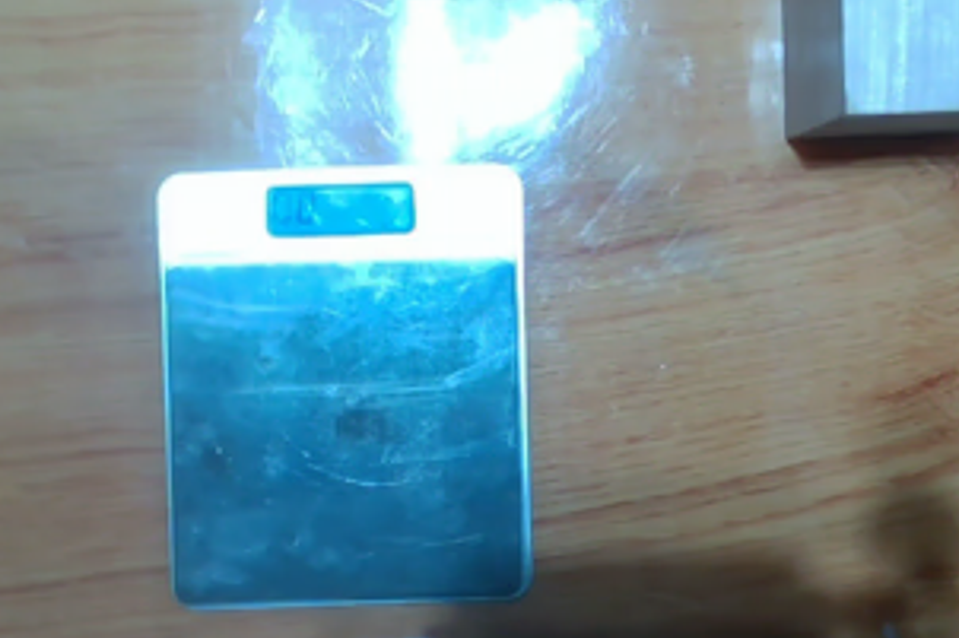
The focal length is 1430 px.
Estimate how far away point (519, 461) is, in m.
0.416
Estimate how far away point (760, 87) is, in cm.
42.3
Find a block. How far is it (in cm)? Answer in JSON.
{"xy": [928, 4], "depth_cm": 36.5}
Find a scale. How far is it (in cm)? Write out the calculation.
Location: (347, 385)
Edges: (338, 170), (351, 605)
Span in pixels = √((351 − 338)² + (605 − 170)²) = 435 px
True span ≈ 12.6 cm
Depth = focal length × true span ÷ span in pixels = 1430 × 12.6 ÷ 435 = 41.4 cm
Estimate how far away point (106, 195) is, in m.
0.424
